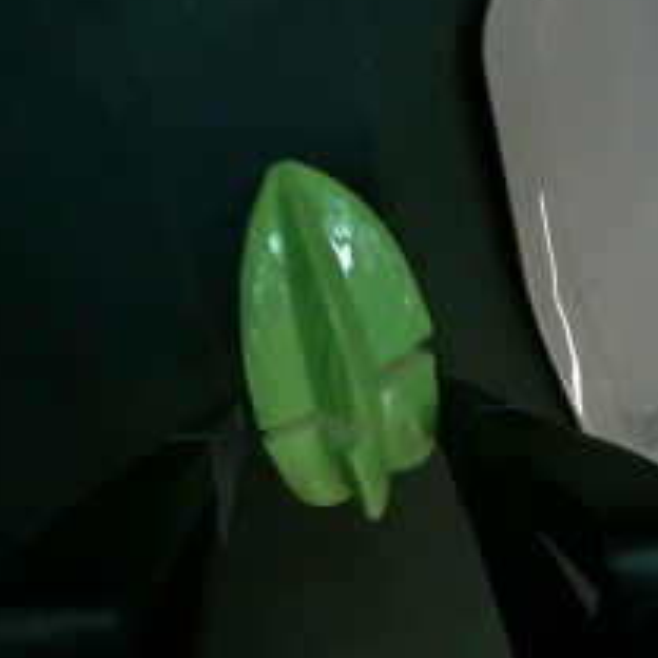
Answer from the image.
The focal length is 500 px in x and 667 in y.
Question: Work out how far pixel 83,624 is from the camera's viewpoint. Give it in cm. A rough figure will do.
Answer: 7

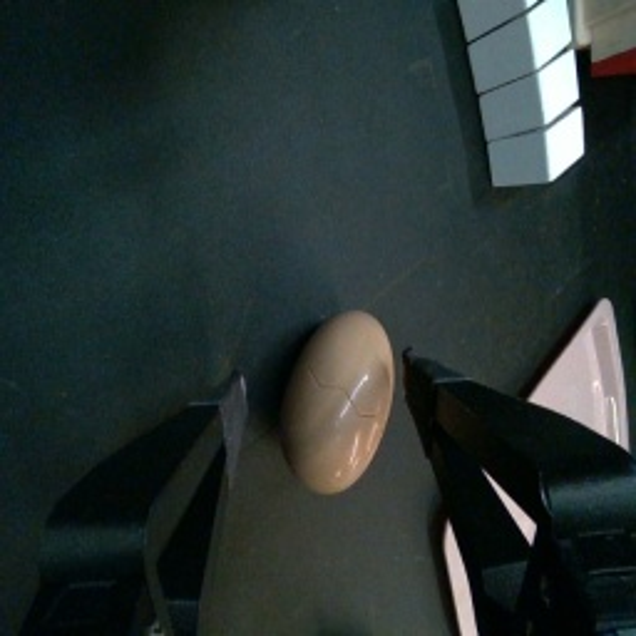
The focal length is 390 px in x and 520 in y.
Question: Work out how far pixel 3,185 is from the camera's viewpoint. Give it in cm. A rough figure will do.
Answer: 12

